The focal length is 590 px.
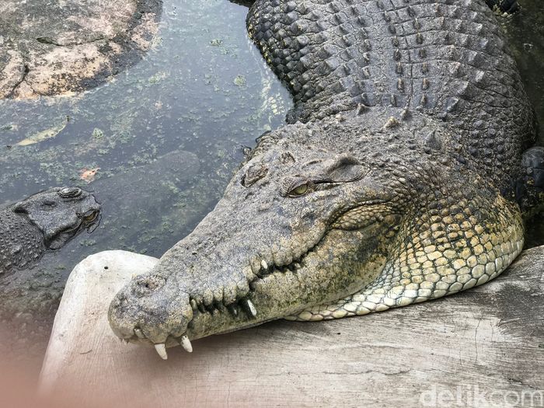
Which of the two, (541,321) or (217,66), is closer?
(541,321)

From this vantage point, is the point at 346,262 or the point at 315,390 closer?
the point at 315,390

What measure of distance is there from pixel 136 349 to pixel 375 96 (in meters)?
2.15

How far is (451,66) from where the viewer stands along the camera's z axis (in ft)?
12.4

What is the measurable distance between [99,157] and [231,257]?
6.23ft

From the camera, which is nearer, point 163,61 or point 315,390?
point 315,390

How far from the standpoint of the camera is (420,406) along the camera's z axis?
2.12m

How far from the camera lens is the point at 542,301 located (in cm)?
254

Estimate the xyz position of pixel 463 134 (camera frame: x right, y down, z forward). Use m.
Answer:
(1.12, -0.40, 3.44)

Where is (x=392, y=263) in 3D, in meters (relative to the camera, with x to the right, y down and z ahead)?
(0.60, 0.29, 2.90)

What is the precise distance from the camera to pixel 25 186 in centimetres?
378

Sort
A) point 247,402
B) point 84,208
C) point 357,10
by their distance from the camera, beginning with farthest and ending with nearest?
point 357,10 > point 84,208 > point 247,402

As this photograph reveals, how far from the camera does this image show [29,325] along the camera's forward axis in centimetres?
309

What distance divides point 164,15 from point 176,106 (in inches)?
46.5

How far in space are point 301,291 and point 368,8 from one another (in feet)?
8.52

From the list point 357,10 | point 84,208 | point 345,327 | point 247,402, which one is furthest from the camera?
point 357,10

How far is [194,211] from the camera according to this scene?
3789 mm

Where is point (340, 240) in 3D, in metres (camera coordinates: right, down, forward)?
(0.32, 0.17, 2.74)

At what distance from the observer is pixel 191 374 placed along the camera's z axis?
234 centimetres

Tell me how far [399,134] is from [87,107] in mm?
2303

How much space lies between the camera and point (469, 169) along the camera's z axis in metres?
3.26

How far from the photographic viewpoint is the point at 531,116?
13.5ft

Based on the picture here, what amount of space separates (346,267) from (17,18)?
3649 mm
